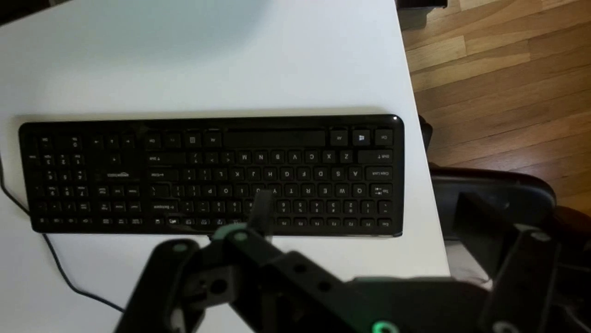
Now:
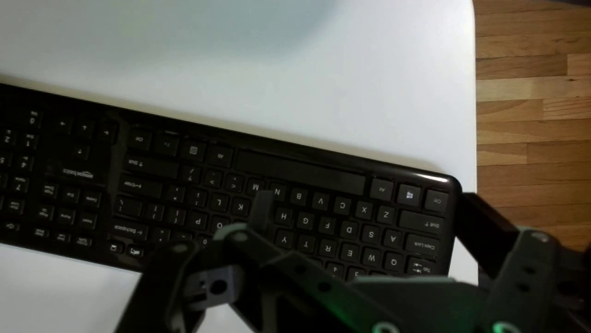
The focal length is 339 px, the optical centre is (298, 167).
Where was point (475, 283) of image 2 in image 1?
[430, 192]
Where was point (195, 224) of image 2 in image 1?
[208, 193]
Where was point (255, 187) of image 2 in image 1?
[244, 157]
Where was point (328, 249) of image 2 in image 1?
[308, 191]
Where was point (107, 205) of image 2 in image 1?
[144, 192]
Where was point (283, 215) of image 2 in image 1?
[270, 173]
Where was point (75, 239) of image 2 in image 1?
[131, 220]
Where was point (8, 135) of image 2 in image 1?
[63, 159]
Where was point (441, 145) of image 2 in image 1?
[382, 90]
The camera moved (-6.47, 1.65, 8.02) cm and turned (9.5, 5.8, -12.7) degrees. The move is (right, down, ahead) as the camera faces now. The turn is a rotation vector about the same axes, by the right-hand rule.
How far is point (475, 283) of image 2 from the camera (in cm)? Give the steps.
Match in image 1: (430, 192)
Lens distortion: small
Corrected for the turn = (430, 192) rotated by (-9.5, -5.8, 12.7) degrees = (381, 273)
Disparity in x = 381 − 475 = -94 px
Pixels from centre = 381 − 298 = 83 px
Depth = (focal length × move right − pixels from centre × move ahead) ÷ disparity = (339 × (-6.47) − 83 × 8.02) ÷ (-94) = (-2193.33 − 665.66) ÷ (-94) = -2858.99 ÷ (-94) = 30.4 cm
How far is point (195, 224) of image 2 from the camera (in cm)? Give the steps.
Match in image 1: (208, 193)
Lens distortion: small
Corrected for the turn = (208, 193) rotated by (-9.5, -5.8, 12.7) degrees = (158, 226)
Disparity in x = 158 − 195 = -37 px
Pixels from centre = 158 − 298 = -140 px
Depth = (focal length × move right − pixels from centre × move ahead) ÷ disparity = (339 × (-6.47) − (-140) × 8.02) ÷ (-37) = (-2193.33 − (-1122.8)) ÷ (-37) = -1070.53 ÷ (-37) = 28.9 cm
